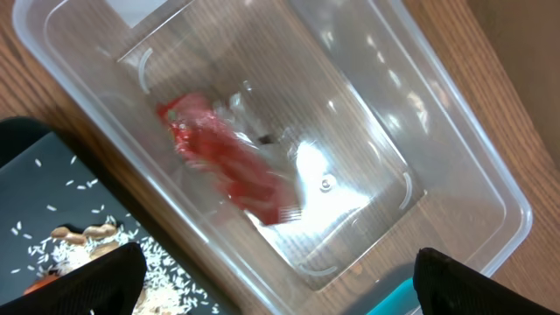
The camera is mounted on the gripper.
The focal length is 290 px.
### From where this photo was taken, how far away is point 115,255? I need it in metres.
0.080 metres

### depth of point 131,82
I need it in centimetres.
24.5 centimetres

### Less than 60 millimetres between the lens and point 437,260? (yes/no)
no

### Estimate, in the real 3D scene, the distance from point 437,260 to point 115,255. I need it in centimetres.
9.4 centimetres

